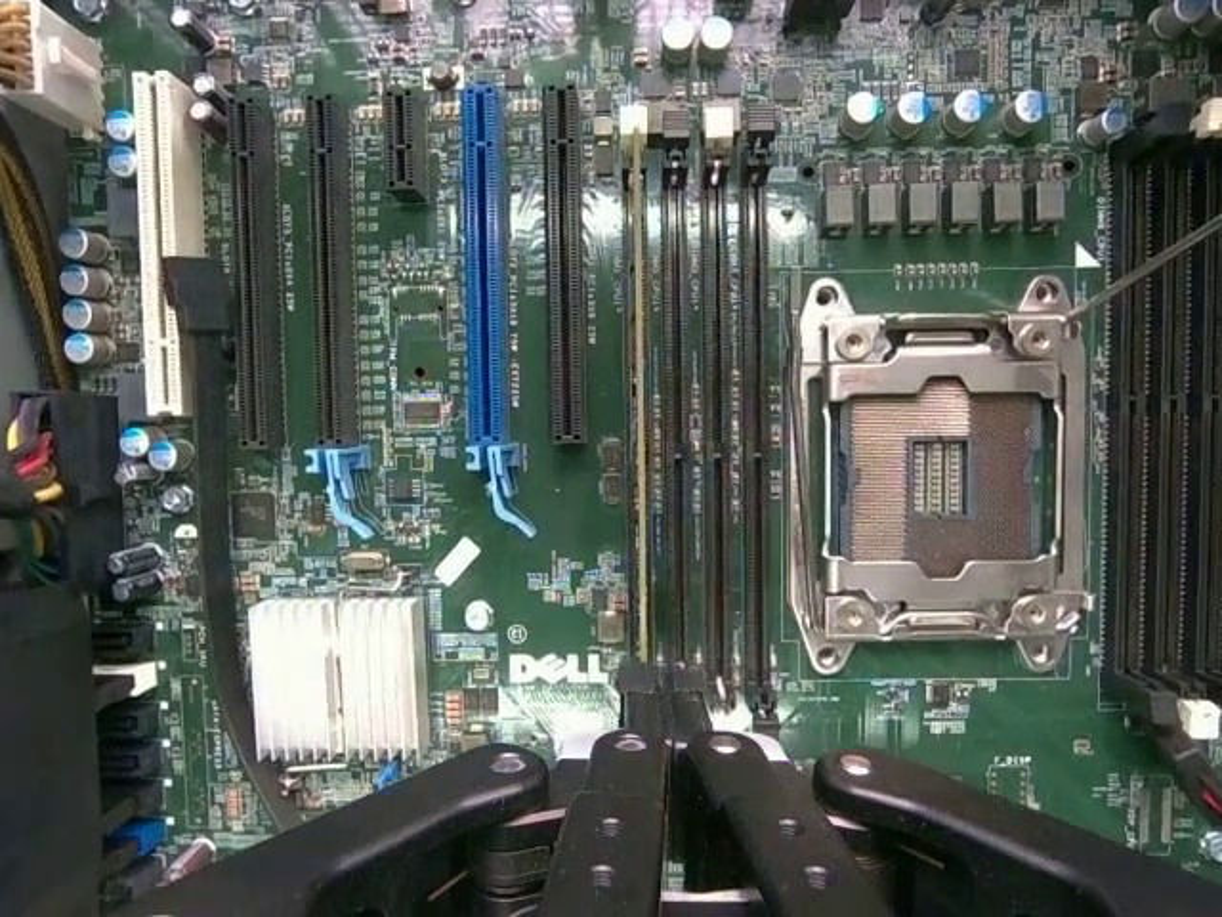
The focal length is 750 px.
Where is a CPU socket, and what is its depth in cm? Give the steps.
Position in the image: (940, 425)
Endpoints: (935, 316), (941, 638)
Size in pixels = sqrt((941 - 935)^2 + (638 - 316)^2) = 322 px
Physical size ≈ 8.3 cm
Depth = focal length * physical size / size in pixels = 750 * 8.3 / 322 = 19.3 cm
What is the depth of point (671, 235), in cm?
19.4
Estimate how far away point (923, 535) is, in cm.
19.4
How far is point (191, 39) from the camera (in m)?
0.192
